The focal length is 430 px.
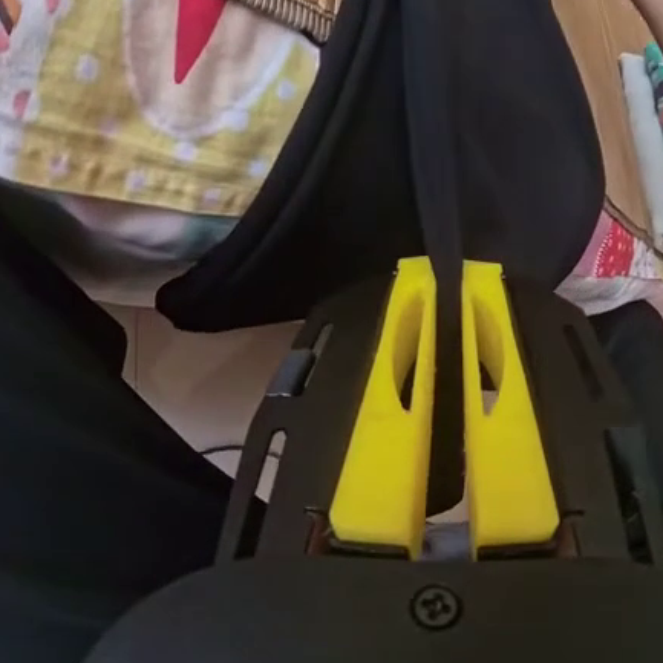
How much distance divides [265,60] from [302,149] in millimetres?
51

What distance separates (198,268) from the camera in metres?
0.28

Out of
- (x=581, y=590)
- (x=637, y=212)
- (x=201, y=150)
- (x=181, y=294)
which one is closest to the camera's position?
(x=581, y=590)

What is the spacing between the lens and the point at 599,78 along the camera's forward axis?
576 mm

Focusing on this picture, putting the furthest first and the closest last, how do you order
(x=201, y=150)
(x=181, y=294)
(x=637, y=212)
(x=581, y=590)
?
(x=637, y=212) → (x=181, y=294) → (x=201, y=150) → (x=581, y=590)

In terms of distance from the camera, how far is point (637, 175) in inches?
25.42

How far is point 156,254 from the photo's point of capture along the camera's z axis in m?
0.26

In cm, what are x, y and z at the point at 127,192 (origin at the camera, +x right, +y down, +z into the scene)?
(-10.6, -6.5, 20.4)

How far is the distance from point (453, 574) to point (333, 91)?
8.88 inches

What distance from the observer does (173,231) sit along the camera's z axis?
23.9cm

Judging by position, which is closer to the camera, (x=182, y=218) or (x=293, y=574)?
(x=293, y=574)

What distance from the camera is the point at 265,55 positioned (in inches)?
7.69

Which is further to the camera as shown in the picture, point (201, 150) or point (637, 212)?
point (637, 212)

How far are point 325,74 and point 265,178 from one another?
6.5cm

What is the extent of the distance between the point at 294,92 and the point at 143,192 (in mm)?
93

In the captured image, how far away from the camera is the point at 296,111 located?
213mm

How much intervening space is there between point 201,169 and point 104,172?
0.160 feet

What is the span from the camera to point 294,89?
20.7 centimetres

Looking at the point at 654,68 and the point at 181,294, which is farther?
the point at 654,68

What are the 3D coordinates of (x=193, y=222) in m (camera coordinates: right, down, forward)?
(-0.079, -0.057, 0.235)

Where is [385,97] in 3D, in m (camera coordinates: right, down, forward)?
(0.026, -0.136, 0.228)

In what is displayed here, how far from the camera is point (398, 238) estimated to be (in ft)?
0.94

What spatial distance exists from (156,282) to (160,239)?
71 mm
